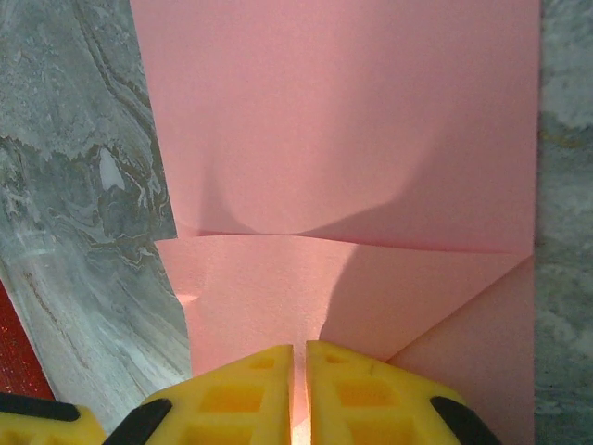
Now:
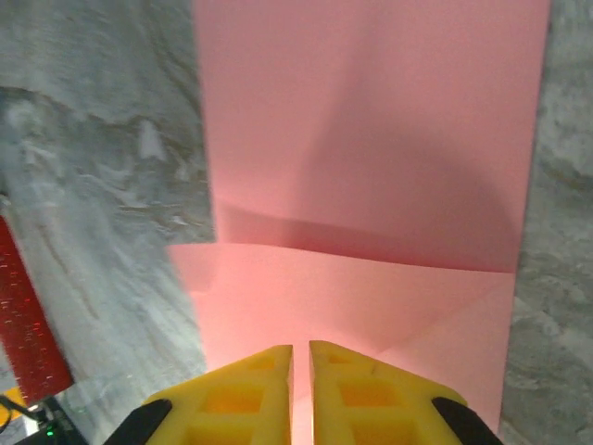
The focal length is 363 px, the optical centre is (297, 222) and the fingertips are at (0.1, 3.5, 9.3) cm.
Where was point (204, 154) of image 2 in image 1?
[158, 175]
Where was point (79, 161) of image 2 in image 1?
[51, 202]
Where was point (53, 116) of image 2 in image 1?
[24, 159]
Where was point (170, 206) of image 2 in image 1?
[136, 237]
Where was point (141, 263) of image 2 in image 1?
[117, 303]
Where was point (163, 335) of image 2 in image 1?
[147, 379]
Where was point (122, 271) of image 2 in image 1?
[102, 313]
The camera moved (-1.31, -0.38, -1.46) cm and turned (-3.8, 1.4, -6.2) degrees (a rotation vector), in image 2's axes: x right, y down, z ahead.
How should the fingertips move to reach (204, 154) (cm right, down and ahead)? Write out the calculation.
Match in image 1: (158, 175)
Lens distortion: small
Without the rotation = (158, 175) rotated by (3.8, -1.4, 6.2) degrees = (153, 134)
Disparity in x = 153 - 204 = -51 px
Pixels from centre = 153 - 297 = -144 px
Depth = (focal length × move right - pixels from centre × move ahead) / disparity = (363 × (-1.31) - (-144) × (-1.46)) / (-51) = (-475.53 - 210.24) / (-51) = -685.77 / (-51) = 13.4 cm
Right of the camera = (x - centre x) × depth / focal length = (204 - 297) × 13.4 / 363 = -3.4 cm
Down from the camera = (y - centre y) × depth / focal length = (154 - 222) × 13.4 / 363 = -2.5 cm
Offset = (right, down, depth) - fingertips = (-3.4, -2.5, 13.4) - (0.1, 3.5, 9.3) = (-3.5, -6.0, 4.1) cm
Is that point where the fingertips would close? no
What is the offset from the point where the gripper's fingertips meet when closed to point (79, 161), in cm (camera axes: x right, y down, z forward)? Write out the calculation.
Match in image 1: (51, 202)
Lens distortion: small
Without the rotation = (51, 202) rotated by (3.8, -1.4, 6.2) degrees = (41, 150)
Disparity in x = 41 - 79 = -38 px
Pixels from centre = 41 - 297 = -256 px
Depth = (focal length × move right - pixels from centre × move ahead) / disparity = (363 × (-1.31) - (-256) × (-1.46)) / (-38) = (-475.53 - 373.76) / (-38) = -849.29 / (-38) = 22.3 cm
Right of the camera ≈ -13.5 cm
Down from the camera ≈ -3.8 cm
Offset = (right, down, depth) - fingertips = (-13.5, -3.8, 22.3) - (0.1, 3.5, 9.3) = (-13.6, -7.3, 13.0) cm
Is that point where the fingertips would close? no
